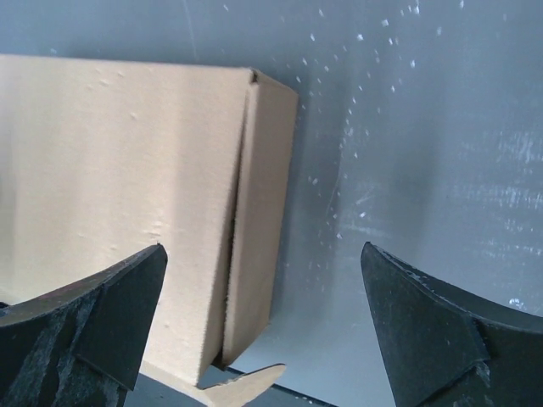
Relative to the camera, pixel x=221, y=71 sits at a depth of 181 mm.
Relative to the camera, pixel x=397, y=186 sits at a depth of 210 mm.
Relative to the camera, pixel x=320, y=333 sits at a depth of 254 mm.
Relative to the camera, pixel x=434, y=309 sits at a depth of 86 mm.
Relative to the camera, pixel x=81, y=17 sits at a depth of 299 mm.
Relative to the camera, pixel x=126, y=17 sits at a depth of 277 mm.
